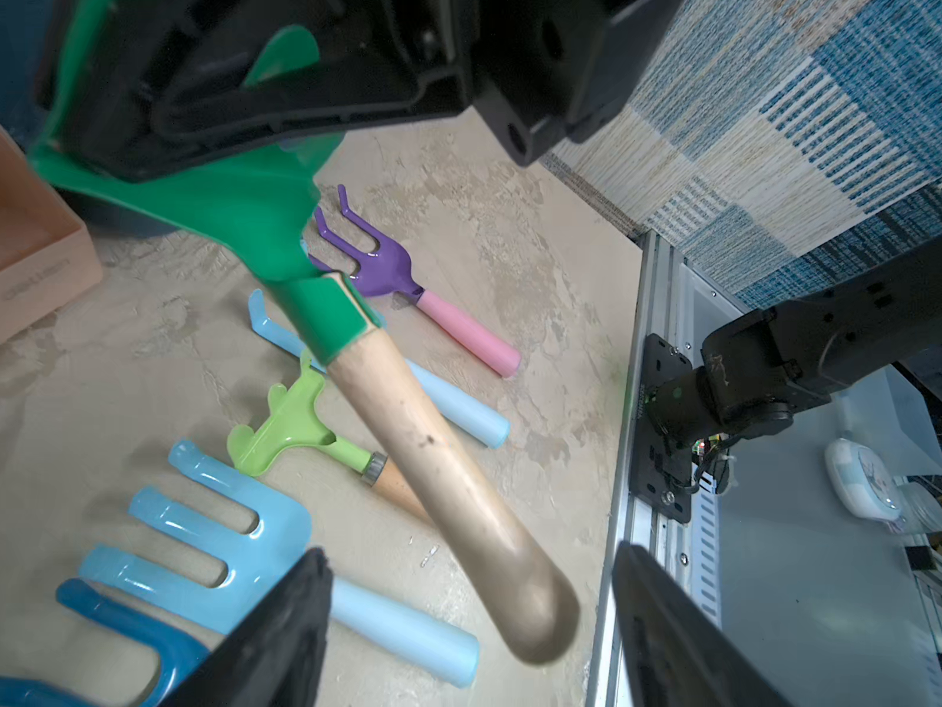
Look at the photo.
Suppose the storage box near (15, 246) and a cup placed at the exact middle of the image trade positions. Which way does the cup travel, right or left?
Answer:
left
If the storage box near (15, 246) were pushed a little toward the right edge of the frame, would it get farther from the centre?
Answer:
no
